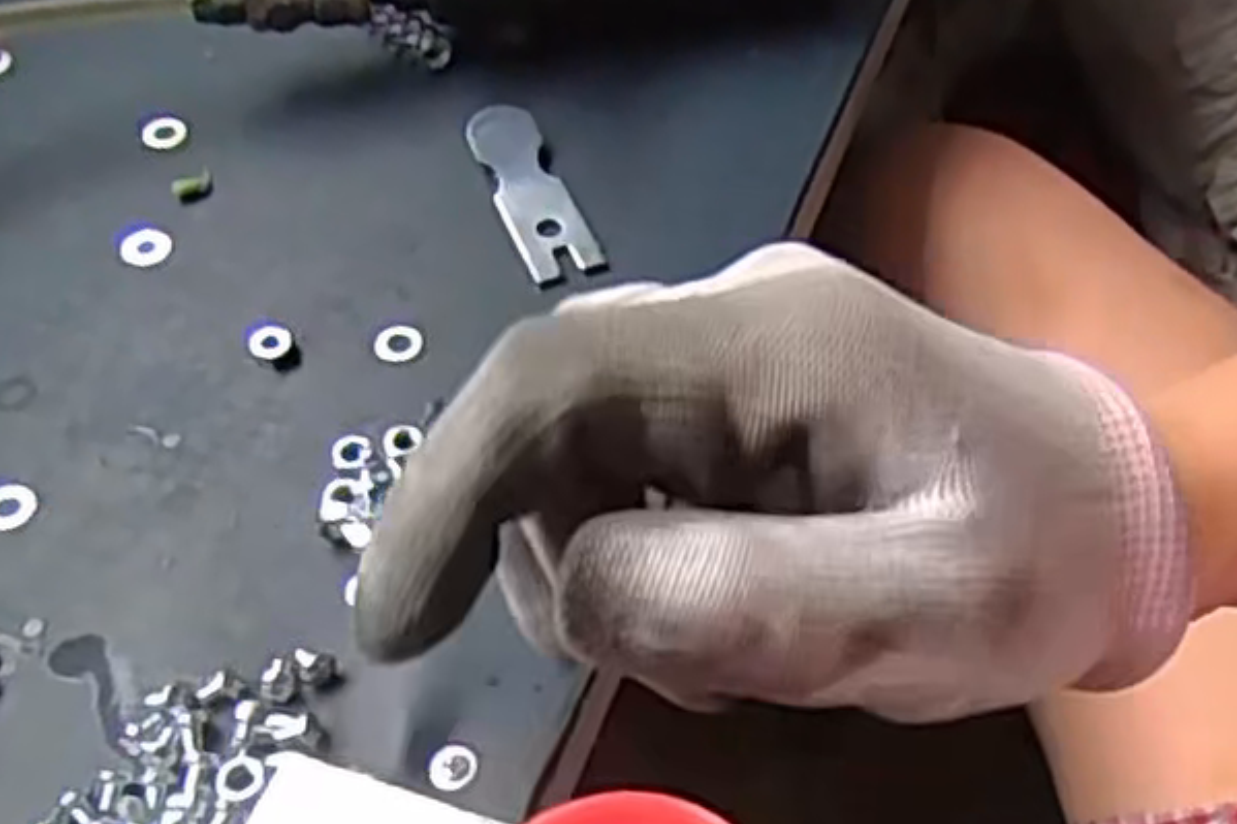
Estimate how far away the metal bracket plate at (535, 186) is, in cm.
38.4
